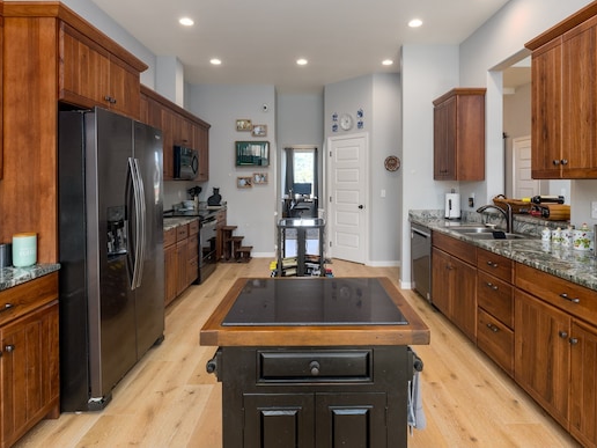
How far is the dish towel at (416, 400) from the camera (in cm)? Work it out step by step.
Opposite edges: (415, 371), (417, 430)
Actual size ≈ 22.9 cm
Size in the image = √((417 − 415)² + (430 − 371)²) = 59 px
Focal length ≈ 360 px
Distance = focal length × actual size ÷ size in the image = 360 × 22.9 ÷ 59 = 139.7 cm
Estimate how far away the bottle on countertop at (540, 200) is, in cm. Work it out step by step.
Opposite edges: (517, 199), (564, 200)
Actual size ≈ 42.0 cm
Size in the image = √((564 − 517)² + (200 − 199)²) = 47 px
Distance = focal length × actual size ÷ size in the image = 360 × 42.0 ÷ 47 = 321.7 cm
